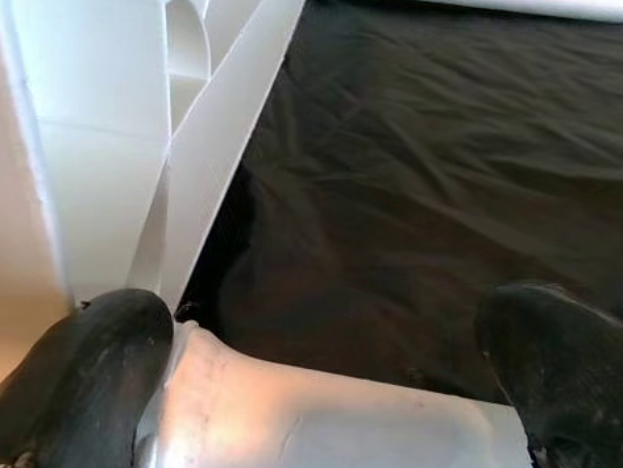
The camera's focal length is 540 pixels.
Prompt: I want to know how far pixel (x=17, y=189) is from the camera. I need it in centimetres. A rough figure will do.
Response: Approximately 8 centimetres.

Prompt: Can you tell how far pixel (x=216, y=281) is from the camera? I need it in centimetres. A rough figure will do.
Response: That's 16 centimetres.

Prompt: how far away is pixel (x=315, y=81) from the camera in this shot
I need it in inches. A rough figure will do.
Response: The depth is 12 inches.

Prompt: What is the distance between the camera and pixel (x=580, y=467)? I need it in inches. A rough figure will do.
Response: 3 inches, roughly.

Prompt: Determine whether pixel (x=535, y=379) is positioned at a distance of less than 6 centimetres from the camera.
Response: No

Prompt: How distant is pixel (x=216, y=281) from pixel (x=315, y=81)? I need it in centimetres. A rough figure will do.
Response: 19 centimetres or so.

